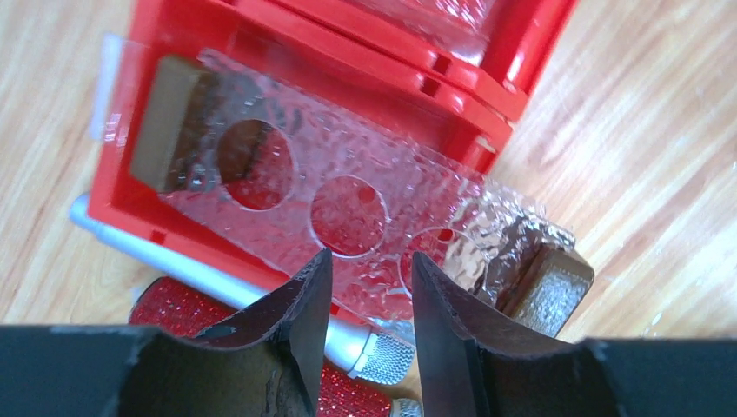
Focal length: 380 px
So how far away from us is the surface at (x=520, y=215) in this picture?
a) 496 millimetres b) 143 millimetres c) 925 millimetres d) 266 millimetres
b
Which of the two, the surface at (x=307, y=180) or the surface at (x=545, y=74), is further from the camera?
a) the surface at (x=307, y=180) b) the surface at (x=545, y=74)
b
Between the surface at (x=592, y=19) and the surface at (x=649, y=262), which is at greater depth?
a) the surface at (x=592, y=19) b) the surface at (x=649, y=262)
b
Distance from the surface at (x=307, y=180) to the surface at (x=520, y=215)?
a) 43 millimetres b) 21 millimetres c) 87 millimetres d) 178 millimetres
c
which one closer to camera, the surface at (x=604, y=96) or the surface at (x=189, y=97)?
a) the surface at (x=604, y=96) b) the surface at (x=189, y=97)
b
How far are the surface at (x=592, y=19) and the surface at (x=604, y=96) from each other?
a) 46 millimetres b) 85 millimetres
a
